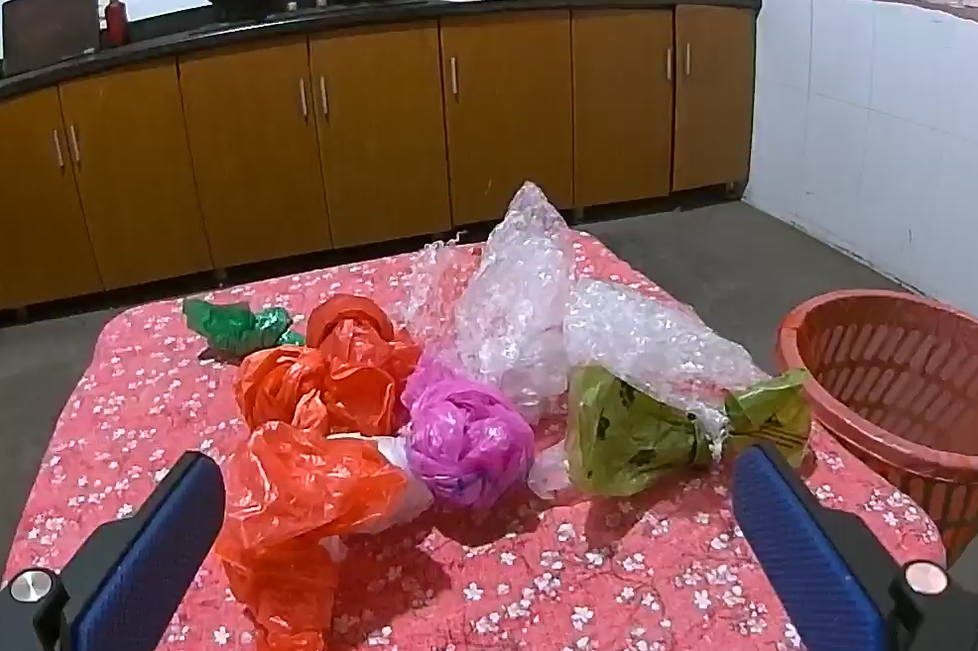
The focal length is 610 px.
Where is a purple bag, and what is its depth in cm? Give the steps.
Pixel: (467, 440)
Endpoints: (409, 417), (526, 473)
Apparent size = √((526 − 409)² + (473 − 417)²) = 130 px
True size ≈ 6.9 cm
Distance = focal length × true size ÷ apparent size = 610 × 6.9 ÷ 130 = 32.4 cm
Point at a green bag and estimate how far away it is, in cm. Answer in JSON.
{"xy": [627, 440], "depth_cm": 31.5}
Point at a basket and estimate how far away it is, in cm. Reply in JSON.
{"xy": [918, 386], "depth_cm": 51.3}
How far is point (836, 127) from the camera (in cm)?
168.1
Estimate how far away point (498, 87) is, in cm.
178.2
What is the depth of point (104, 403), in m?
0.430
